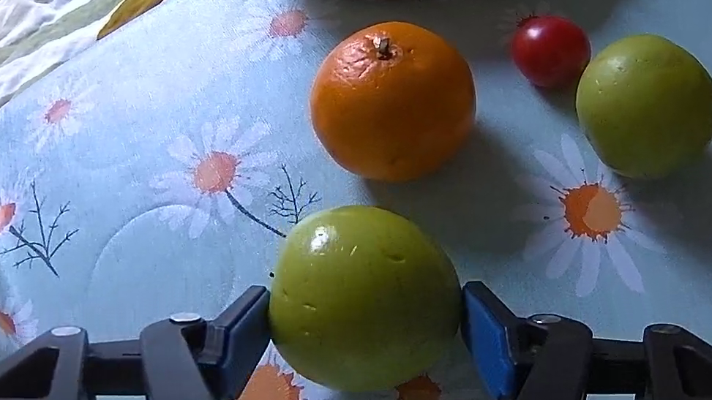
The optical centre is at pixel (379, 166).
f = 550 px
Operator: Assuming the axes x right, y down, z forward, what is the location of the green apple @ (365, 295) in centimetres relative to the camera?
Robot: 0.0, 2.9, 12.8
